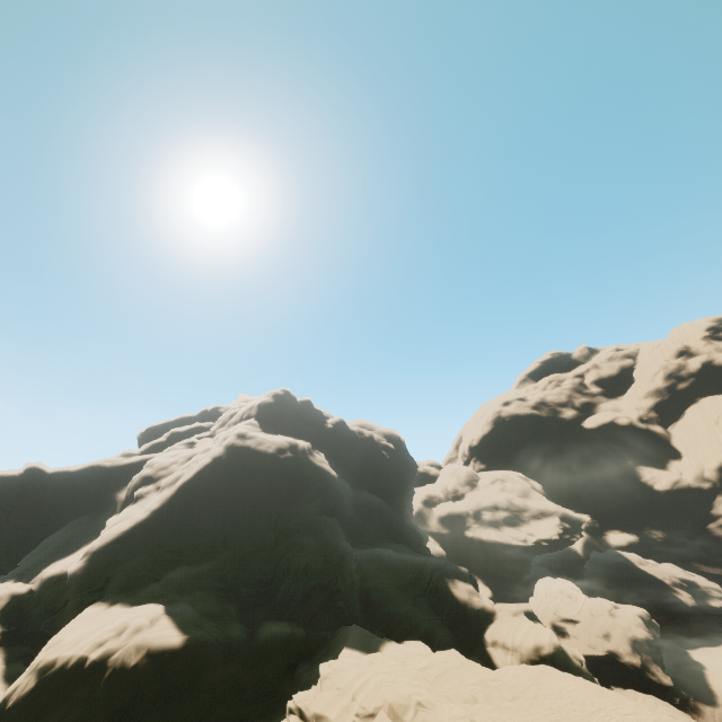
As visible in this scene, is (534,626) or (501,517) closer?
(534,626)

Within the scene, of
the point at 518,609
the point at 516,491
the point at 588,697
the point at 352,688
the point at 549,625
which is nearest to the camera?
the point at 352,688

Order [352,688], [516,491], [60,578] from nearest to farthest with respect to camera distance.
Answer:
[352,688], [60,578], [516,491]

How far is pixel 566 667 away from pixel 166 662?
30.7 meters

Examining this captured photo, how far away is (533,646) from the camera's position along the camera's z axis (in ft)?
101

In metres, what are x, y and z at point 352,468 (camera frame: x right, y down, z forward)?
(-1.36, 17.29, 57.94)

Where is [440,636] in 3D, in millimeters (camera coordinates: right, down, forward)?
(7401, 25668, 33594)

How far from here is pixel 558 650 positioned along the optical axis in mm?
30031

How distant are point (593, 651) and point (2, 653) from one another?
5662 centimetres

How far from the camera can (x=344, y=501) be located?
45156 mm

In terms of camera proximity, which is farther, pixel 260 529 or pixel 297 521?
pixel 297 521

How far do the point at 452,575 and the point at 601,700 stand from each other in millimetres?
19370

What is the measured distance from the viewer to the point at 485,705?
1873 cm

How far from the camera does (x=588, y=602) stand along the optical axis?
49344 mm

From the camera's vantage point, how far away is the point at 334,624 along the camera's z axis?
3039cm

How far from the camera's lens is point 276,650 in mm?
26016

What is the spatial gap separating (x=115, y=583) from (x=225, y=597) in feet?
27.2

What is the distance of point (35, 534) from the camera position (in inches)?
1639

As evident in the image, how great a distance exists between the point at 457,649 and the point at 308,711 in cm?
2171

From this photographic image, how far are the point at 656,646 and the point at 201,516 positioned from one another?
179 feet

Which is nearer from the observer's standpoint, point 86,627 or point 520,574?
point 86,627

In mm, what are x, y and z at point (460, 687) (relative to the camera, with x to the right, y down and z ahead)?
(5868, 19196, 21219)

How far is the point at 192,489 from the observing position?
3603 centimetres
